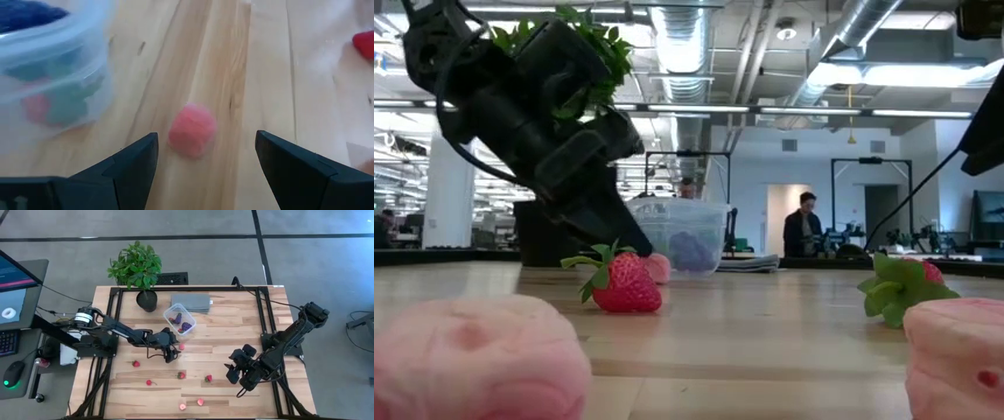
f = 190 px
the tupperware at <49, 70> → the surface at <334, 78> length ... 22.2cm.
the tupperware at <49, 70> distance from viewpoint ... 6.4cm.
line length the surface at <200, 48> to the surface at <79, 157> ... 13.0cm.
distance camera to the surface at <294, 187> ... 7.2cm.
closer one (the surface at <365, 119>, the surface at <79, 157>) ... The surface at <79, 157>.
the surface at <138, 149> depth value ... 8.1cm.
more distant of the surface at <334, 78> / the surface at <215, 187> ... The surface at <334, 78>.
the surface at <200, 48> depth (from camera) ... 17.4cm.
